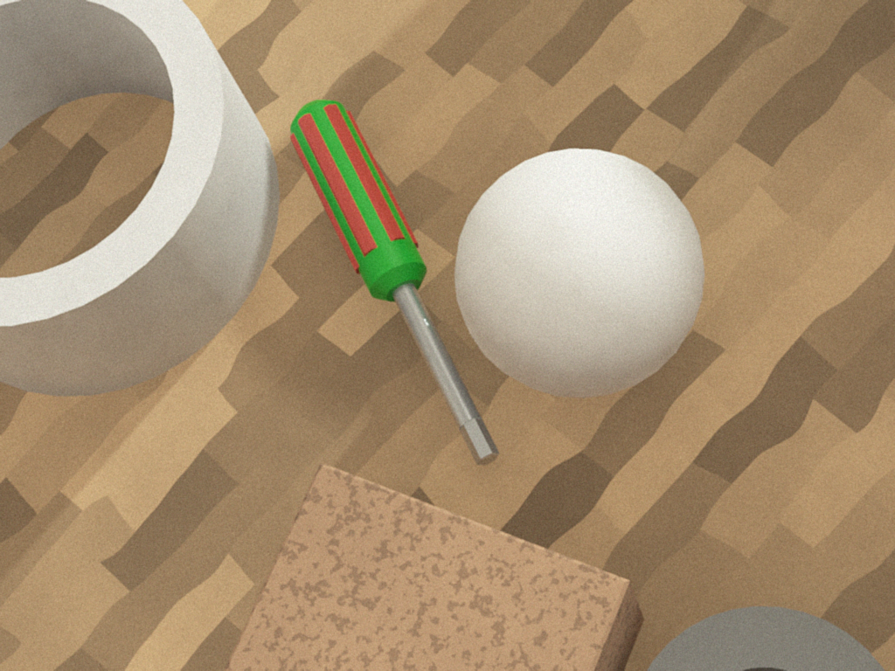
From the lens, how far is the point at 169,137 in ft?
1.50

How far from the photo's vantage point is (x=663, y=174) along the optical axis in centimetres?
42.5

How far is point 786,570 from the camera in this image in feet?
1.26

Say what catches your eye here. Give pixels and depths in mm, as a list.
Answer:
- ball (579, 273): 359 mm

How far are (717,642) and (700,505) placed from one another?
0.04m

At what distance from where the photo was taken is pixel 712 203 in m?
0.42

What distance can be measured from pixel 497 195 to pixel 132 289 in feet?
0.29

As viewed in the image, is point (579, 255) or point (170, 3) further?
point (170, 3)

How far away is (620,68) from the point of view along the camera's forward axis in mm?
438

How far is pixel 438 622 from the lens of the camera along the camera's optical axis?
0.35 metres

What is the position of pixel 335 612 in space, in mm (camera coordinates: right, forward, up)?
(-24, 358, -58)

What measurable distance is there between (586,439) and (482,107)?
0.10 m

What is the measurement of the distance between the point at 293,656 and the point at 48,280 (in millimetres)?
105

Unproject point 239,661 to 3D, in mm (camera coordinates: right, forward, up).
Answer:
(-44, 358, -69)

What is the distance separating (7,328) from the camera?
38.9 cm

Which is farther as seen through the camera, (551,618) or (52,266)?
(52,266)

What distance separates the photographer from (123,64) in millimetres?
447

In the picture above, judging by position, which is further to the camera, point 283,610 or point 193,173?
point 193,173
